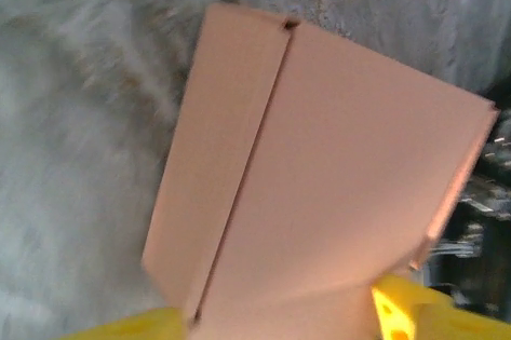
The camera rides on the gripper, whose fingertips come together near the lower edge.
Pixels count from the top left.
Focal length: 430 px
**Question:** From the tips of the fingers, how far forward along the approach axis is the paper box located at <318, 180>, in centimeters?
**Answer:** Projected onto the approach axis, the distance from the fingertips to the paper box located at <318, 180> comes to 6.4 centimeters.

